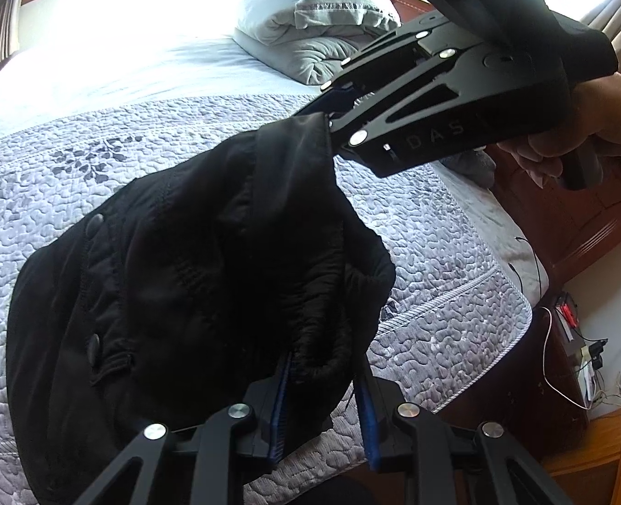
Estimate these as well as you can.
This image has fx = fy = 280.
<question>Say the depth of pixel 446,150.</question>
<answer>Approximately 8.0 cm.</answer>
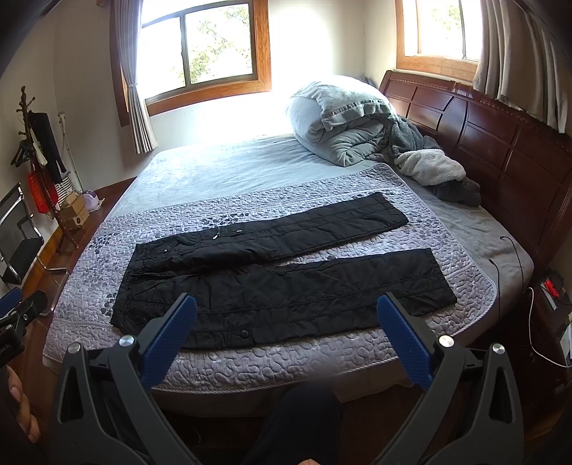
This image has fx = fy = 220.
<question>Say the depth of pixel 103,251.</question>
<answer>Approximately 65.6 cm.</answer>
